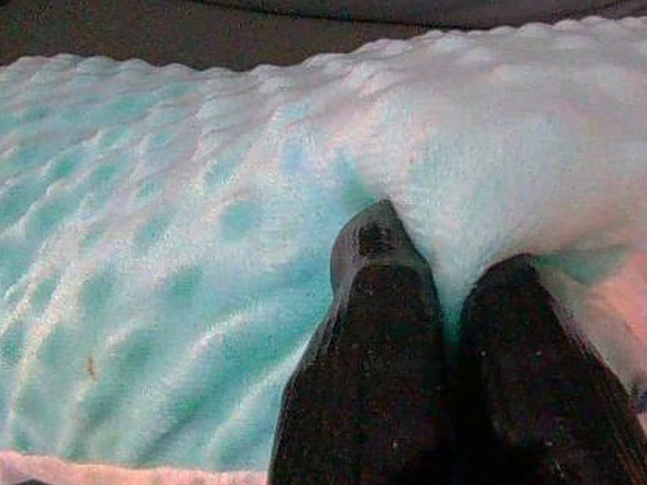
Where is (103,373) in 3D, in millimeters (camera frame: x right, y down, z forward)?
(-42, 25, 129)

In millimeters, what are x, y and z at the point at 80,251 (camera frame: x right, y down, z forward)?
(-53, 2, 144)

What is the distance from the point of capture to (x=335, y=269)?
0.085 metres

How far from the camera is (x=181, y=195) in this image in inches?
5.38

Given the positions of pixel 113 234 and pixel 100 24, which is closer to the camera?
pixel 113 234

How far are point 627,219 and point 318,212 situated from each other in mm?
51

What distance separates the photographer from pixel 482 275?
0.078 metres

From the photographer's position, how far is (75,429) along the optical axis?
0.434ft

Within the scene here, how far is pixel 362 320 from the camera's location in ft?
0.227

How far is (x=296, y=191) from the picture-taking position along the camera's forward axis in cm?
11.4

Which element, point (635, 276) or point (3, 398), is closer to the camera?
point (635, 276)

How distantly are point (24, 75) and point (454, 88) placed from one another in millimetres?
201

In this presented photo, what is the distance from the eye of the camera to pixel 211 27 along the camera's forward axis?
45.7cm

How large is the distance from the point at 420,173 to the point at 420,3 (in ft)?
1.244

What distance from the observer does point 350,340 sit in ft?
0.221

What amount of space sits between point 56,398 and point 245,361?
46 millimetres

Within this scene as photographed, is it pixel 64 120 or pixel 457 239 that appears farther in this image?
pixel 64 120

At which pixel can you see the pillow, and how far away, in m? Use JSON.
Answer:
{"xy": [192, 214], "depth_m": 0.130}
